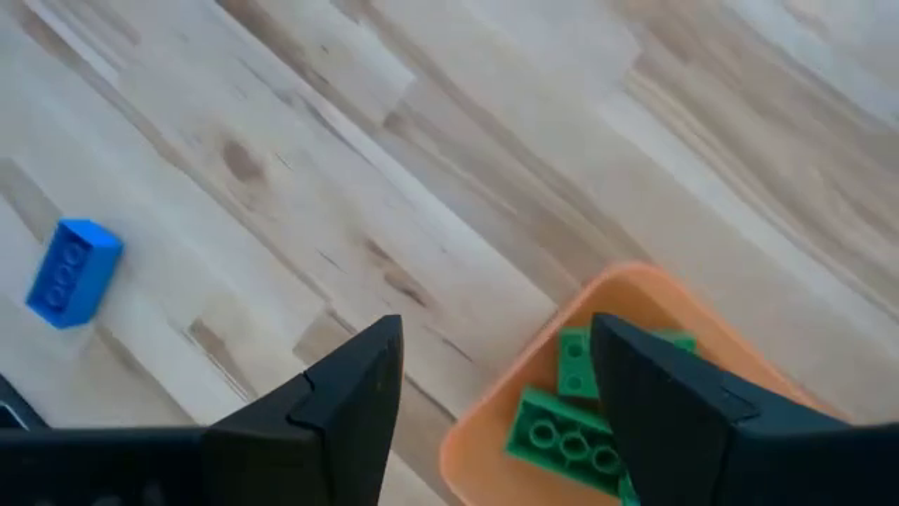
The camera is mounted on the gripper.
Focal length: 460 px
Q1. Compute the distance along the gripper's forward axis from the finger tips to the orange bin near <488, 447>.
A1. about 0.109 metres

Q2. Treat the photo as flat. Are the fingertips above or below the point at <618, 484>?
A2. above

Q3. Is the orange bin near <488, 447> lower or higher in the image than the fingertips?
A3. lower

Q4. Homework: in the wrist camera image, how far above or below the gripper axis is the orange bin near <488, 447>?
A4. 0.138 metres down

